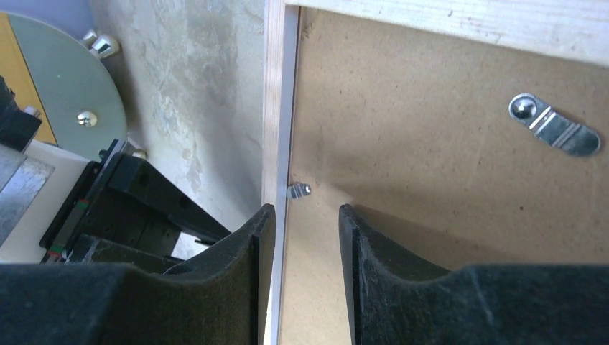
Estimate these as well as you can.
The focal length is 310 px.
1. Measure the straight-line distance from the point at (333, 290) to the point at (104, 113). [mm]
I'd say 368 mm.
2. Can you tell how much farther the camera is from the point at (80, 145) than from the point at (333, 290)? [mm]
Roughly 192 mm farther from the camera.
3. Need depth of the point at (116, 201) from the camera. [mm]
Maybe 173 mm.
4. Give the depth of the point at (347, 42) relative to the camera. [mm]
127 mm or so.
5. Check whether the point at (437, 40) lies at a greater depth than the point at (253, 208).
No
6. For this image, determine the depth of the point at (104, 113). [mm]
Approximately 388 mm.
